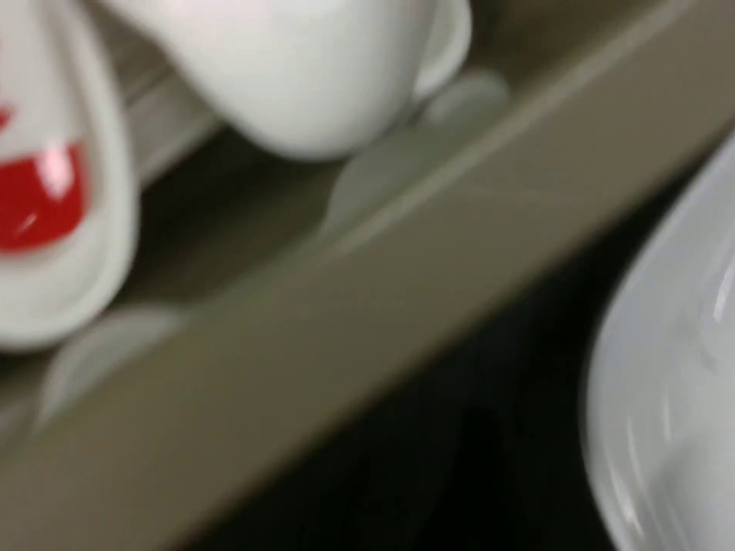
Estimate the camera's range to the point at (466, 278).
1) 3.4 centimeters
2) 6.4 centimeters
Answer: 2) 6.4 centimeters
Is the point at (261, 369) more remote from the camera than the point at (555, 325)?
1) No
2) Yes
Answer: 1) No
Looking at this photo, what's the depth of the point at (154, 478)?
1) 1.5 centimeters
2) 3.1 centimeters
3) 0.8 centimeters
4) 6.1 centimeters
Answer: 4) 6.1 centimeters
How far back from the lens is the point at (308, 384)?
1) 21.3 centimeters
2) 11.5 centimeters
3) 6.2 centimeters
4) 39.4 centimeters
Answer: 3) 6.2 centimeters
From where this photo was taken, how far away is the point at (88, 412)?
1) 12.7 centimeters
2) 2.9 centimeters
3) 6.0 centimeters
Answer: 3) 6.0 centimeters
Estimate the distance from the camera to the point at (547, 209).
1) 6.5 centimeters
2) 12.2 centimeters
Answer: 1) 6.5 centimeters
